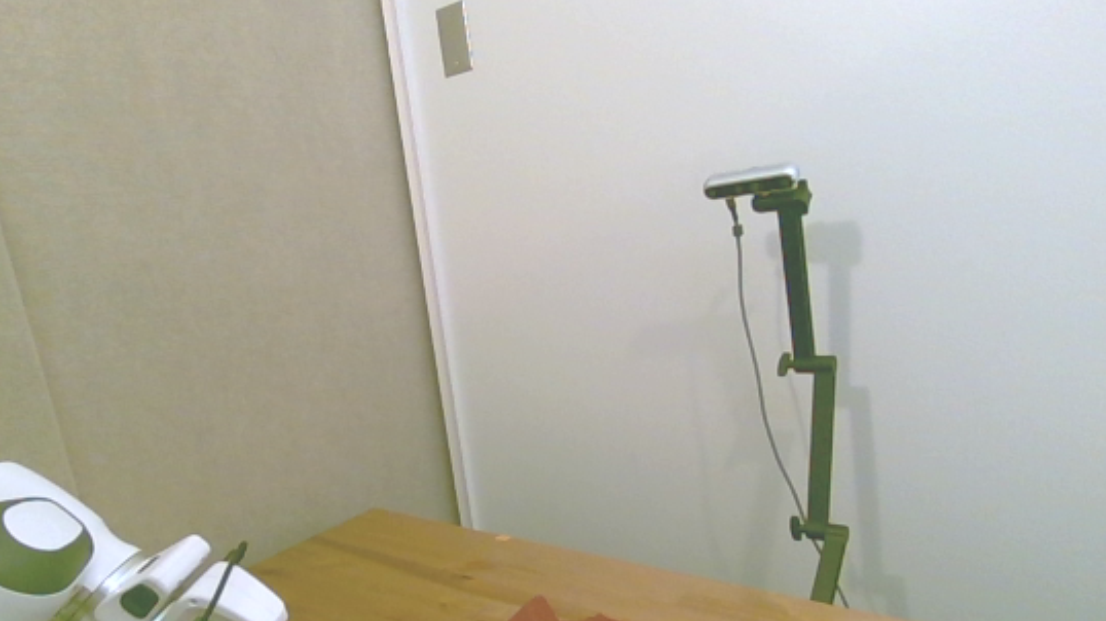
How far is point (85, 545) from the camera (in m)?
0.583
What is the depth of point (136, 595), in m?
0.603
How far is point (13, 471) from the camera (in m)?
0.626
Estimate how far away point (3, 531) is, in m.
0.531
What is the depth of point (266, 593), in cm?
63.1
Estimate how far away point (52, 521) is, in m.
0.573
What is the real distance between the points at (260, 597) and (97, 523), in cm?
14.8
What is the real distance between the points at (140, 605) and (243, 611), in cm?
7.7
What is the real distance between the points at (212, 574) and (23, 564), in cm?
13.1
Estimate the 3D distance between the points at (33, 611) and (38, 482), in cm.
13.4
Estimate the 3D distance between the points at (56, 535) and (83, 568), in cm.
3.2
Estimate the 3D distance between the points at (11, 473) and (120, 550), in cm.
9.9
